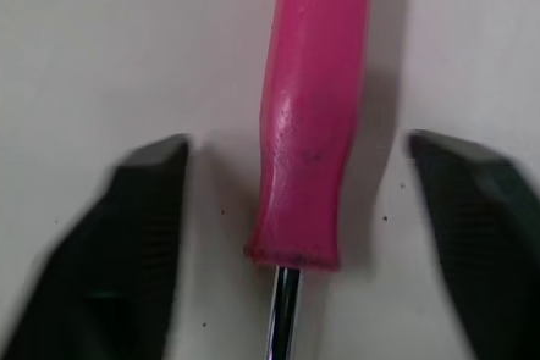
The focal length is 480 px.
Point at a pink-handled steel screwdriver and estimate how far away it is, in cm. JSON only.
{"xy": [314, 71], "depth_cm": 9.2}
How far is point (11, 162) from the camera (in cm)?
10.4
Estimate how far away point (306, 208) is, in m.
0.087
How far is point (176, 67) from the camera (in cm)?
11.0
